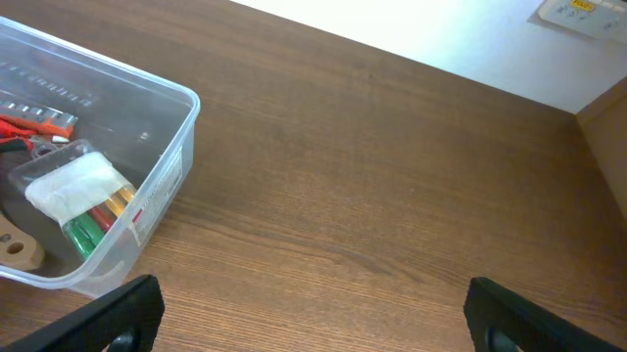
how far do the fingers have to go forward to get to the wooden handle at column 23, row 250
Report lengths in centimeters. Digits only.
12.7
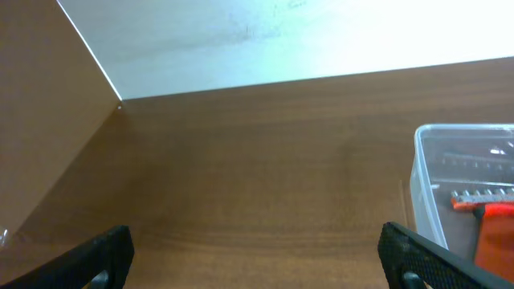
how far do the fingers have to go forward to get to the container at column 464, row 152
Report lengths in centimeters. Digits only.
22.0
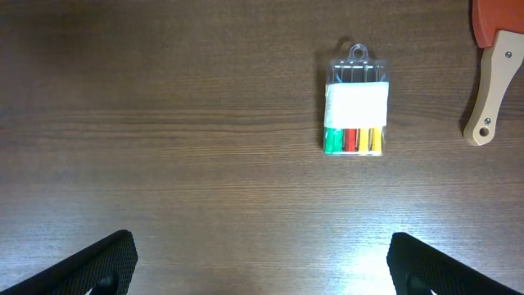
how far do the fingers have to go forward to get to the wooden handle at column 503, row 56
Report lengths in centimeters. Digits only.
24.4
